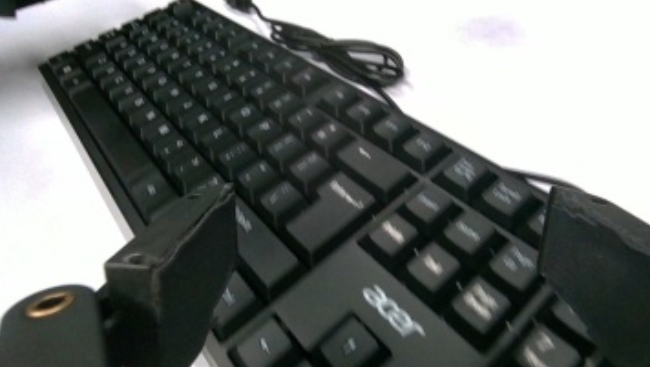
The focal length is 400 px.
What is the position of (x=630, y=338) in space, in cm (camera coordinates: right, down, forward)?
(5.1, 2.6, 6.4)

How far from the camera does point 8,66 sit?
34.5 centimetres

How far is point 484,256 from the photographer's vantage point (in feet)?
0.435

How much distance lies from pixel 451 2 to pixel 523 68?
10.6 centimetres

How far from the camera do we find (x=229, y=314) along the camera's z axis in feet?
0.448

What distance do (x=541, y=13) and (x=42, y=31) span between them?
440 mm

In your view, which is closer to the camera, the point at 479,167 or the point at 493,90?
the point at 479,167

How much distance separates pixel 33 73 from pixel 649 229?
0.402 meters

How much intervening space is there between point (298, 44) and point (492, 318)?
0.719 ft

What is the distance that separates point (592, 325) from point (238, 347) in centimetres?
9.9

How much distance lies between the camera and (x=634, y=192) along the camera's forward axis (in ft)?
0.500

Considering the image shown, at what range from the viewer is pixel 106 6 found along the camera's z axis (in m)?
0.409

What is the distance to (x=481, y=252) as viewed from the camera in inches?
5.20

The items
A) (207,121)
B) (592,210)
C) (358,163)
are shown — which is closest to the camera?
(592,210)

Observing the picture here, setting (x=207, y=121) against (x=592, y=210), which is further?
(x=207, y=121)

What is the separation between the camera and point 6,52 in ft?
1.210

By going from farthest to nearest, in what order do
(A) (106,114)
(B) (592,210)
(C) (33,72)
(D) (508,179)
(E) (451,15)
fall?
(C) (33,72), (E) (451,15), (A) (106,114), (D) (508,179), (B) (592,210)

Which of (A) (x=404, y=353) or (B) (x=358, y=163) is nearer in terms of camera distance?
(A) (x=404, y=353)

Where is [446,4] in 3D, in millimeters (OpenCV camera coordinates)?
(95, -140, 301)

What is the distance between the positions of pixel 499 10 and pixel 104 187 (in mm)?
284

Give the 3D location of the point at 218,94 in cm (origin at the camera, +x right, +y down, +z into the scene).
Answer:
(-6.0, -5.1, 22.7)

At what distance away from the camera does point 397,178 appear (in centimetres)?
15.9

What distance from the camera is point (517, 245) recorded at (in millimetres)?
131
